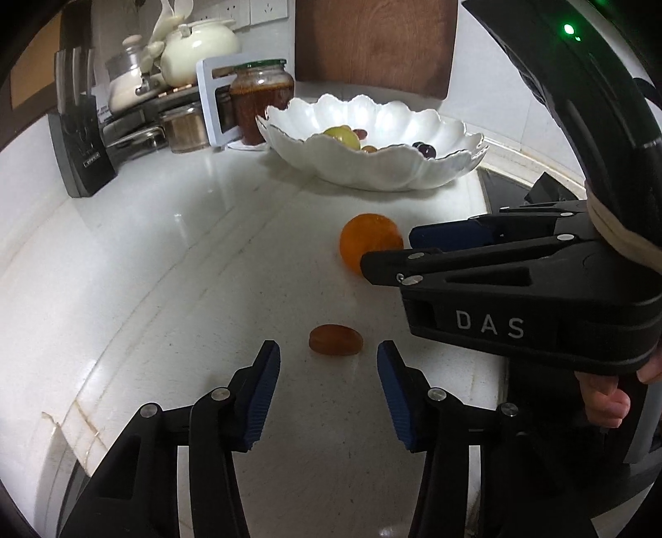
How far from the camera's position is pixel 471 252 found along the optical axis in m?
0.08

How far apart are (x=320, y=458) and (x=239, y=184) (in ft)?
0.93

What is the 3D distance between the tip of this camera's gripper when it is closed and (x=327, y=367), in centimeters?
1.5

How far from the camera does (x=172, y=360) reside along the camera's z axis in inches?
5.30

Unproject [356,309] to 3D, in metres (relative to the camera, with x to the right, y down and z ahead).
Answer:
(0.018, 0.018, 0.162)

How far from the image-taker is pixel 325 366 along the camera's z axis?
0.14 metres

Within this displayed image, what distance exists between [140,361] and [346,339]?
139mm

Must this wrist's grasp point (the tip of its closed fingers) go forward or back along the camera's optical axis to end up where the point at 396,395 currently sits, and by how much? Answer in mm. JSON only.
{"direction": "back", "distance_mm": 53}

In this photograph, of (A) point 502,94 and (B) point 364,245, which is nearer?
(B) point 364,245

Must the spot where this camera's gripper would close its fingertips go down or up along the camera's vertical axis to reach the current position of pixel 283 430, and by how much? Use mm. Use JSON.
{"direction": "down", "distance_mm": 41}

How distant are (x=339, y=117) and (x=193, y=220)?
0.29 m

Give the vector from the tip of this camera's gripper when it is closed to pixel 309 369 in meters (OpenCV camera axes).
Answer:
(-0.010, 0.014, 0.005)

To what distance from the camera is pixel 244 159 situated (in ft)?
1.09

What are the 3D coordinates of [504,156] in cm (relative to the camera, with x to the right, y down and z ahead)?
(31.2, -22.0, 32.8)

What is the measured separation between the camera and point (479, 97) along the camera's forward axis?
0.937ft

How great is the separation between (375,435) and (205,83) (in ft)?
1.47

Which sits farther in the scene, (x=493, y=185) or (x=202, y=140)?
(x=202, y=140)

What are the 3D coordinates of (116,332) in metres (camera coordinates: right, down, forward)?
(-0.164, 0.040, 0.144)

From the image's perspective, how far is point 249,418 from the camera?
6.4cm

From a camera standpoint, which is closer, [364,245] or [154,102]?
[364,245]

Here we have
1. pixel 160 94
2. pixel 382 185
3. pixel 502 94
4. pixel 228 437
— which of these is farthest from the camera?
pixel 160 94

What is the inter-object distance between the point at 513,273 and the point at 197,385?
6.20 inches

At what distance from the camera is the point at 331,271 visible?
7.23 inches

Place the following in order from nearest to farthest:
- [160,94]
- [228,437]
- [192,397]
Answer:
[228,437], [192,397], [160,94]

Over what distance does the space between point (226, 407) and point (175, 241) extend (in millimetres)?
200

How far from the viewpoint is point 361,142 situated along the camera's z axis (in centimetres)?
35.1

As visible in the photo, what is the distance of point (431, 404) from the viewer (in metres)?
0.07
